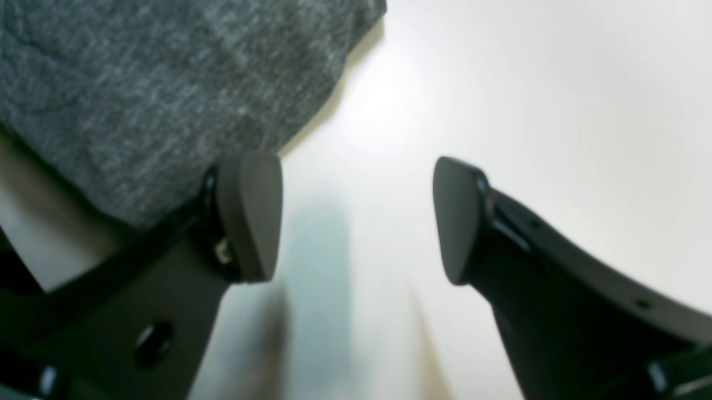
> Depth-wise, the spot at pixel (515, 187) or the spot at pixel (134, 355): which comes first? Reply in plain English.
It's the spot at pixel (134, 355).
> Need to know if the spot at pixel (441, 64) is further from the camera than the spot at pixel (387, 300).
yes
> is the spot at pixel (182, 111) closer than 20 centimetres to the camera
yes
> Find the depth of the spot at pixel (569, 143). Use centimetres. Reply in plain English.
It's about 18 centimetres away.
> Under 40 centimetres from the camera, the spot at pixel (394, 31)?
yes
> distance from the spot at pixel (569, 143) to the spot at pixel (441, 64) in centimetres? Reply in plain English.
~9 centimetres
